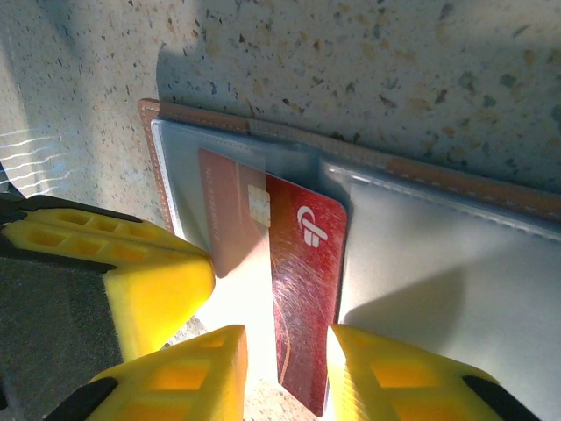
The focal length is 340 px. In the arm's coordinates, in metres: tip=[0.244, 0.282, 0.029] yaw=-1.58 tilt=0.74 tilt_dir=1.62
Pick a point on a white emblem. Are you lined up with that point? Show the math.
White emblem: at (308, 222)
Where the gripper would land, going straight down: (314, 316)
Error right in the image ≈ -0.002 m
Error up in the image ≈ 0.031 m
Image right, in the arm's axes = (cos(yaw), sin(yaw)) = (cos(-1.58), sin(-1.58)) = (-0.009, -1.000)
Image up, in the arm's axes = (-sin(yaw), cos(yaw)) = (1.000, -0.009)
Move = error right × image right + error up × image up = -0.002 × (-0.009, -1.000) + 0.031 × (1.000, -0.009) = (0.031, 0.002) m
Target = tip + move = (0.244, 0.282) + (0.031, 0.002) = (0.275, 0.284) m
Distance to move = √(0.031² + 0.002²) = 0.031 m
Lined up (within 0.02 m)? 0.031 ≥ 0.02, so no
